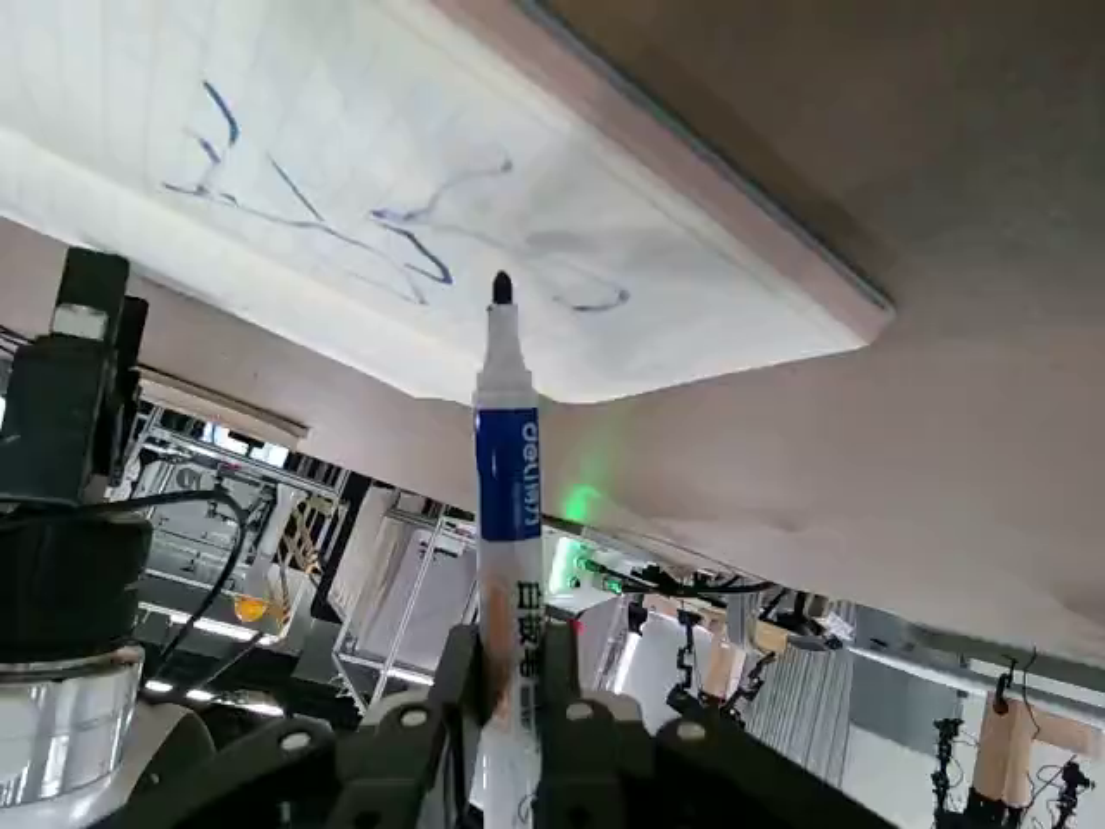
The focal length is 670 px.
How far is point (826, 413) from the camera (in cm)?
22.1
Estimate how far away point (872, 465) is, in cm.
25.8
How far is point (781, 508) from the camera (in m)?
0.38
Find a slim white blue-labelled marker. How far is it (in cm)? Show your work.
Pixel: (508, 448)
Edge pixels: (479, 550), (541, 549)
Apparent size = √((541 - 479)² + (550 - 549)²) = 62 px
Actual size ≈ 1.2 cm
Depth = focal length · actual size / apparent size = 670 · 1.2 / 62 = 13.0 cm
